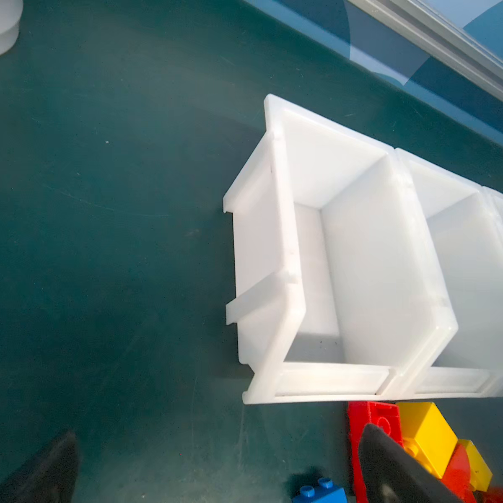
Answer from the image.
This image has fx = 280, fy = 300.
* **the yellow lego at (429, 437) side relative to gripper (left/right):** Right.
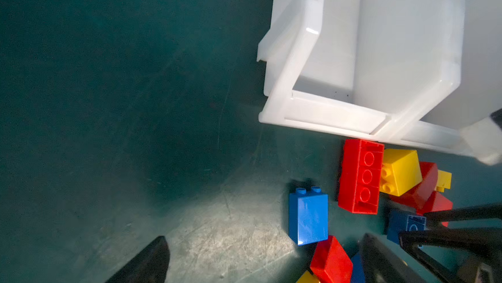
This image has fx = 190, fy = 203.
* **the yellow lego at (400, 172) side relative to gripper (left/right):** Right.
